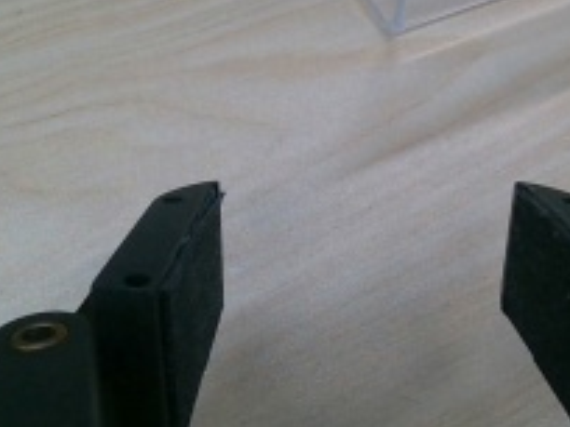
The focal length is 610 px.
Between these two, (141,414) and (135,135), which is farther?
(135,135)

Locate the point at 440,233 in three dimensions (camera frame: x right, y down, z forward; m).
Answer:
(0.034, 0.004, 0.131)

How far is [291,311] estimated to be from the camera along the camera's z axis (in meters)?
0.124

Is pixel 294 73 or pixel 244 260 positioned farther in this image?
pixel 294 73

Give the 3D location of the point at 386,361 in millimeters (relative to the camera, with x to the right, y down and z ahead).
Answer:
(20, 30, 119)

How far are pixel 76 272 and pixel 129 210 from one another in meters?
0.017

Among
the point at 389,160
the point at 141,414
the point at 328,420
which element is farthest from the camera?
the point at 389,160

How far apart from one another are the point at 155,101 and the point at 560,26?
10.7 centimetres

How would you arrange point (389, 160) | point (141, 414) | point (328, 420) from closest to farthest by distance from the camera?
point (141, 414), point (328, 420), point (389, 160)

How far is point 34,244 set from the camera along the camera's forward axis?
132mm

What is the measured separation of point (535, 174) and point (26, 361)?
11.4cm

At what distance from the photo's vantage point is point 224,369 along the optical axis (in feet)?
0.392

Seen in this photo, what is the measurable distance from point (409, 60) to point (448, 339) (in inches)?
2.83

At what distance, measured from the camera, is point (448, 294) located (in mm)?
125

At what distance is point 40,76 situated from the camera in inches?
5.97

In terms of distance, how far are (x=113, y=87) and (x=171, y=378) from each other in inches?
3.71

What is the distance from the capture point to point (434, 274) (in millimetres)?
127

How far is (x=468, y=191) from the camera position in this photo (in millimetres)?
136

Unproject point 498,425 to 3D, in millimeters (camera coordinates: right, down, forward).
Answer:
(41, 41, 113)

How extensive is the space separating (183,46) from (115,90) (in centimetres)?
2.0

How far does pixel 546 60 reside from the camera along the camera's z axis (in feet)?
0.499

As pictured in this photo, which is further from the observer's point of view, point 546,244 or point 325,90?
point 325,90

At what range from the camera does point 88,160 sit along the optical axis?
14.1 cm
